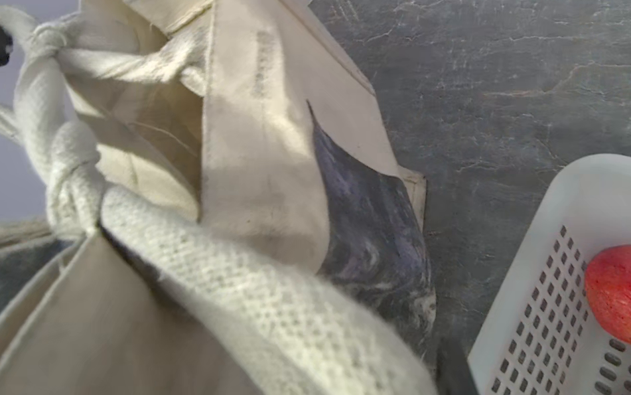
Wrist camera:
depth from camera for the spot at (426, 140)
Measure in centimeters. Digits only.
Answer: 47.9
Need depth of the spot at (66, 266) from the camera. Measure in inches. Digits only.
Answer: 4.7
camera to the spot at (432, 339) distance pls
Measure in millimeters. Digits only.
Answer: 373
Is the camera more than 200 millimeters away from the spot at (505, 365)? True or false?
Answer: True.
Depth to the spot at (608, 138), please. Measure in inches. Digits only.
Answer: 14.4
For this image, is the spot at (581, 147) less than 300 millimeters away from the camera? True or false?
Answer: False.
